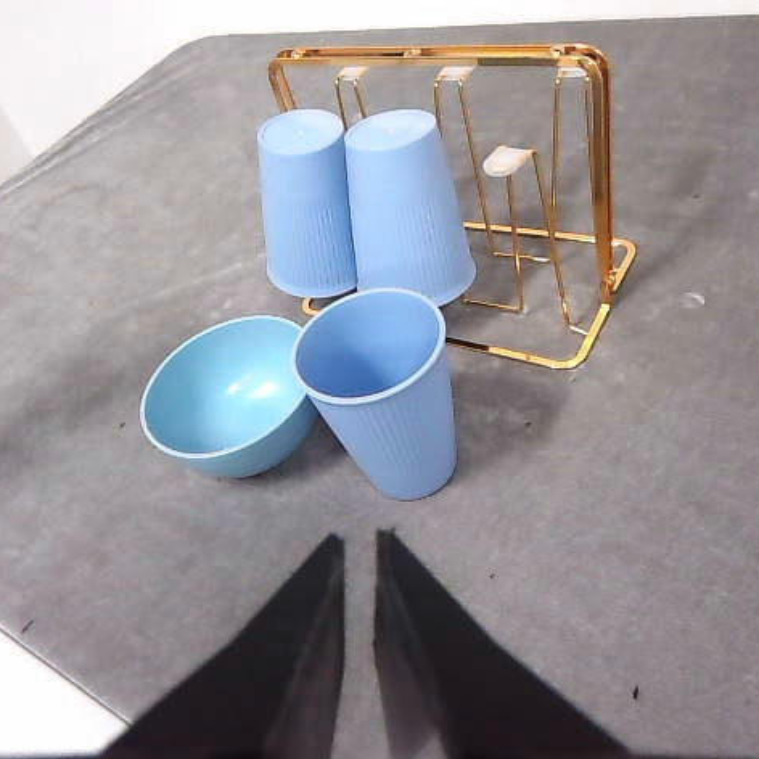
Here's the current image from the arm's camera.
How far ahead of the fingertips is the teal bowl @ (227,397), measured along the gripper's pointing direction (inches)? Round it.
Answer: 14
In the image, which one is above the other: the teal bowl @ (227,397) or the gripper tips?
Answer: the teal bowl @ (227,397)
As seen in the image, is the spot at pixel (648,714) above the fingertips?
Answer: no
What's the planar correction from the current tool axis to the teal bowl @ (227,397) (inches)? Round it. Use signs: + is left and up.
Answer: (4, -5)
